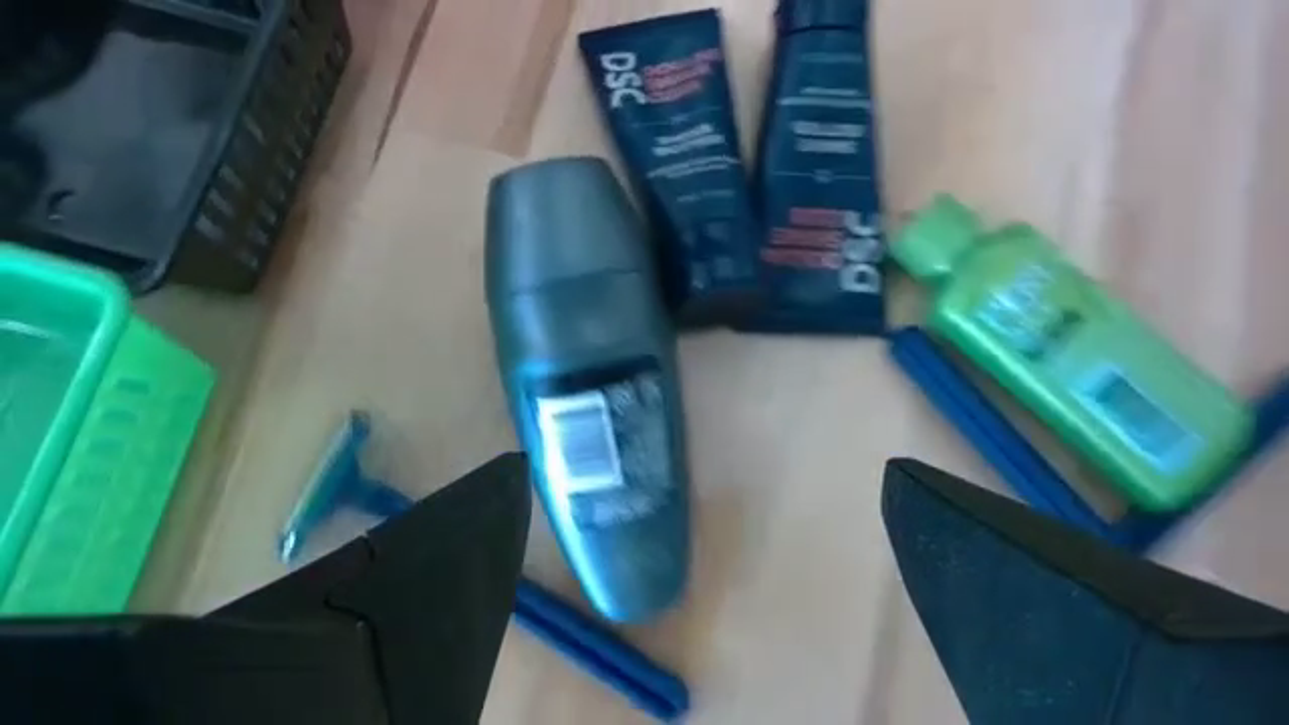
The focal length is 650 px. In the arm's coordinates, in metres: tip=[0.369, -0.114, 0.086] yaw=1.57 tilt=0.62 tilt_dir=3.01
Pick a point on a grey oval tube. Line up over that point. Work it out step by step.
Grey oval tube: at (585, 464)
Spot straight below the gripper: (673, 503)
Offset right in the picture ≈ -0.022 m
Offset up in the picture ≈ 0.008 m
Picture right, in the arm's axes = (cos(yaw), sin(yaw)) = (cos(1.57), sin(1.57)) = (0.001, 1.000)
Picture up, in the arm's axes = (-sin(yaw), cos(yaw)) = (-1.000, 0.001)
Move = offset right × picture right + offset up × picture up = -0.022 × (0.001, 1.000) + 0.008 × (-1.000, 0.001) = (-0.008, -0.022) m
Target = tip + move = (0.369, -0.114) + (-0.008, -0.022) = (0.361, -0.136) m
Distance to move = √((-0.008)² + (-0.022)²) = 0.023 m
Lined up before moving (within 0.02 m)? 0.023 ≥ 0.02, so no
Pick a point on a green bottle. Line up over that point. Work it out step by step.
Green bottle: at (1066, 373)
Spot straight below the gripper: (673, 503)
Offset right in the picture ≈ 0.102 m
Offset up in the picture ≈ 0.032 m
Picture right, in the arm's axes = (cos(yaw), sin(yaw)) = (cos(1.57), sin(1.57)) = (0.001, 1.000)
Picture up, in the arm's axes = (-sin(yaw), cos(yaw)) = (-1.000, 0.001)
Move = offset right × picture right + offset up × picture up = 0.102 × (0.001, 1.000) + 0.032 × (-1.000, 0.001) = (-0.032, 0.102) m
Target = tip + move = (0.369, -0.114) + (-0.032, 0.102) = (0.337, -0.012) m
Distance to move = √((-0.032)² + 0.102²) = 0.107 m
Lined up before moving (within 0.02 m)? 0.107 ≥ 0.02, so no
